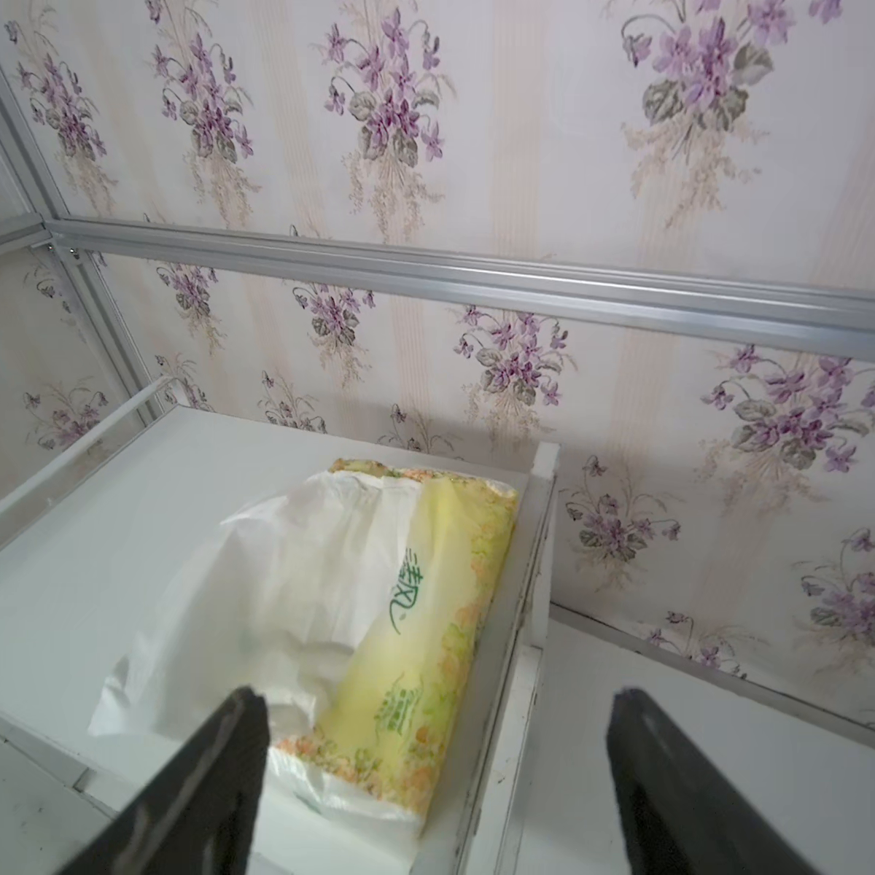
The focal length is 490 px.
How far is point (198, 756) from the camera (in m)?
0.078
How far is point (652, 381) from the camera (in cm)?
42.7
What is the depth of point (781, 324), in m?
0.323
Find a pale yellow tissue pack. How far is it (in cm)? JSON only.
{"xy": [377, 742], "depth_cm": 14.7}
